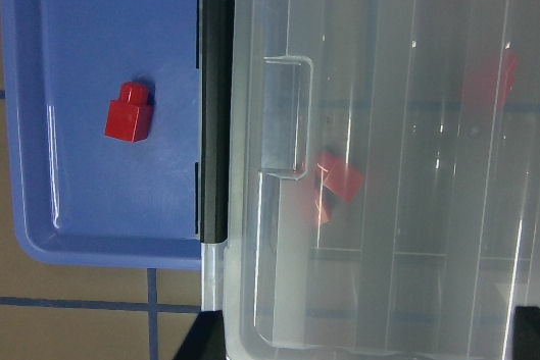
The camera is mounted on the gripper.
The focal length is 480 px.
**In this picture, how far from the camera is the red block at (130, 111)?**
0.491 m

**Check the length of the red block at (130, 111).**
0.062 m

